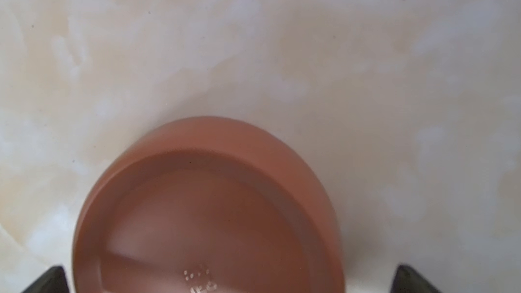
<question>Relative to my fingertips, how far to the side is the reddish-brown lid seen at (208,267)?</question>
<answer>I'd say 6 mm left.</answer>
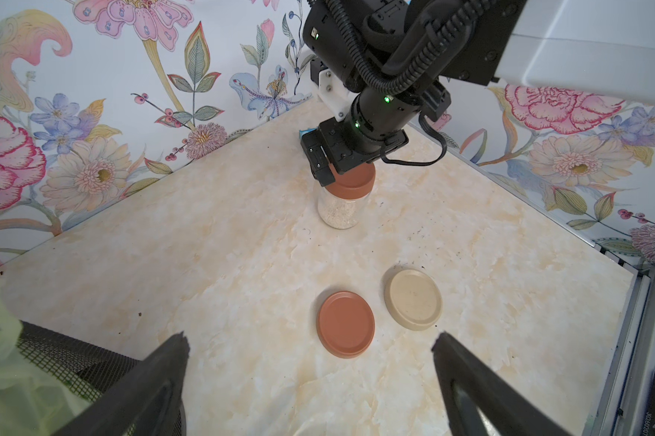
<question>Relative to my fingertips, how far to the side is the jar seen at (344,196)?</question>
<answer>I'd say 47 mm right.</answer>
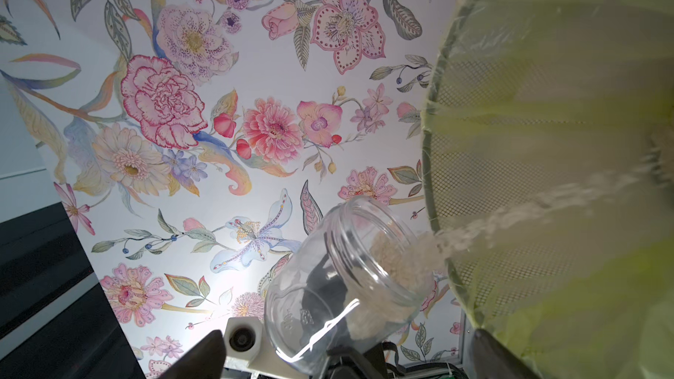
<question>Relative to my fingertips, how far to the side is the jar seen at (321,313)?</question>
<answer>I'd say 15 mm left.</answer>
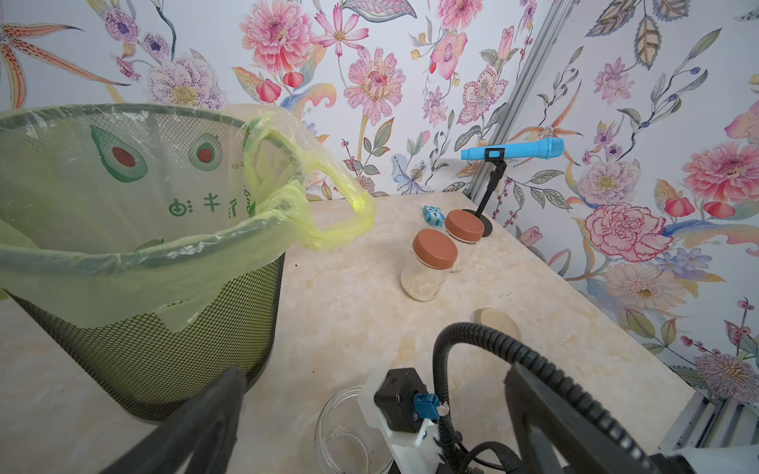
<question>Relative to my fingertips, how far to the side is the jar seen at (433,252)?</question>
<answer>I'd say 100 mm right.</answer>
